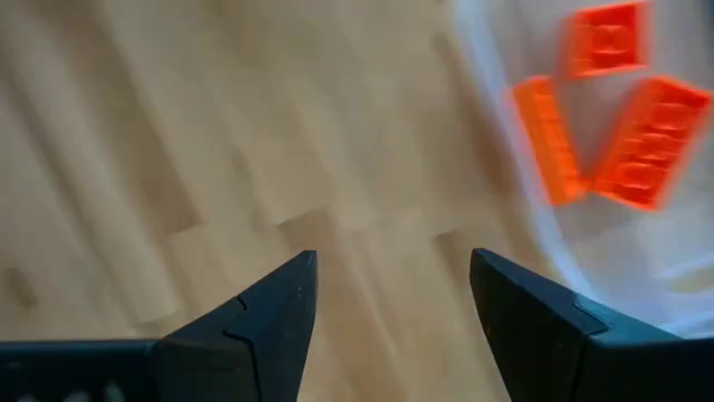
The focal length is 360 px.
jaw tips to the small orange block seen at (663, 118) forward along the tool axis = 9.4 centimeters
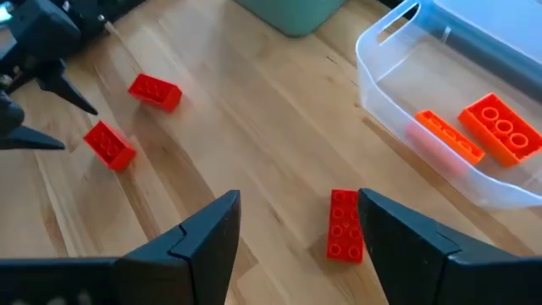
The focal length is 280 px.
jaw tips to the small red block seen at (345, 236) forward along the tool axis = 10.9 centimeters
